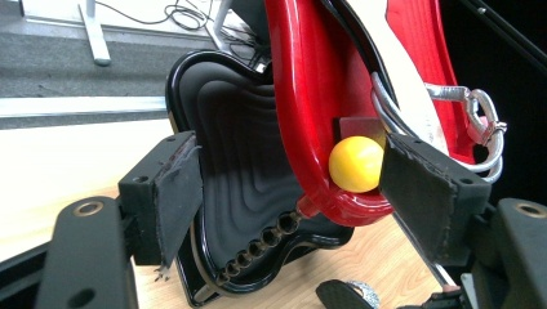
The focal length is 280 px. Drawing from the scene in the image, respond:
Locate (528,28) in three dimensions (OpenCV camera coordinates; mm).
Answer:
(850, -421, 931)

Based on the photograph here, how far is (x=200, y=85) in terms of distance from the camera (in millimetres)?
345

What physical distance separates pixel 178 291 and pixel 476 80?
3.942 feet

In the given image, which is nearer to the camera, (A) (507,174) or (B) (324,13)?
(B) (324,13)

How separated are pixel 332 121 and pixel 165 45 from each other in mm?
1729

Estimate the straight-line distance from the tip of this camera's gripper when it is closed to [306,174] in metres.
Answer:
0.06

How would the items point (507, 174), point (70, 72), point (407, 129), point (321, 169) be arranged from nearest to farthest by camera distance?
point (407, 129)
point (321, 169)
point (507, 174)
point (70, 72)

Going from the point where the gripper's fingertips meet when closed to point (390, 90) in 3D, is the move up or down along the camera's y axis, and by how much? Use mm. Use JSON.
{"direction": "up", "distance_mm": 38}

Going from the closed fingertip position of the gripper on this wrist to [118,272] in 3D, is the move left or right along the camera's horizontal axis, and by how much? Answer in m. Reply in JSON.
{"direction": "left", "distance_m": 0.038}

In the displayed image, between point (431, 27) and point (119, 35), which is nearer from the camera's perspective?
point (431, 27)

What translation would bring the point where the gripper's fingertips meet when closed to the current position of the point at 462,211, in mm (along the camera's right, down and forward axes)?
(39, 13, -39)

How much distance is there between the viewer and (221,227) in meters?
0.34

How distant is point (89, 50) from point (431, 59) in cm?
156.0

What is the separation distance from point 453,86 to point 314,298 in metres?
0.40

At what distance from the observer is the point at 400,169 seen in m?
0.10

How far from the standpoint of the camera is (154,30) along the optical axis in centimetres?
168.5

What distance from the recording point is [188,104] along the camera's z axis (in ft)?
1.08

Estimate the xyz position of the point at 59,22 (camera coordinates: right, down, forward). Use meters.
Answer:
(-1.061, -0.659, 1.380)

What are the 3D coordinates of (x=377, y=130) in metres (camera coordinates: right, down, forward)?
(0.062, -0.014, 0.168)

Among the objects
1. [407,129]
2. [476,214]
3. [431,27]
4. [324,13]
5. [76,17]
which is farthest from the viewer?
[76,17]

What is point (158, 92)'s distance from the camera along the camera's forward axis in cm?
142.4

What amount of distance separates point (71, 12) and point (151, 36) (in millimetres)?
390

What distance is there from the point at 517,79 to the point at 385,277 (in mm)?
891

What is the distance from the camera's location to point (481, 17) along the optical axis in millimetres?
982

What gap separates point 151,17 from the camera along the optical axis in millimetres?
1747

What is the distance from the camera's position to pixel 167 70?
5.068 feet
